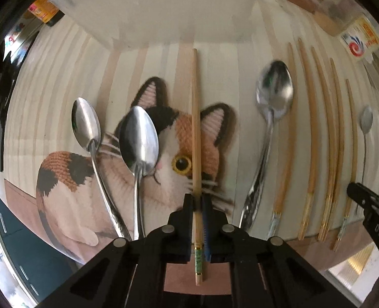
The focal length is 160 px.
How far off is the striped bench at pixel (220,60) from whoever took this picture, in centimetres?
Roughly 12.7cm.
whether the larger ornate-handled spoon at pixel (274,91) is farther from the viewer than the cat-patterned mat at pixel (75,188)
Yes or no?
no
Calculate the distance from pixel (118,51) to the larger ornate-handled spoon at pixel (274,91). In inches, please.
The distance is about 6.5in.
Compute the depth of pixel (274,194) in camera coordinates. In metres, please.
Maybe 0.122m.
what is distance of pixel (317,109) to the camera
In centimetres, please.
That's 11.9cm.
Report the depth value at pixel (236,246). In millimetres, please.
The camera is 62mm from pixel (236,246).
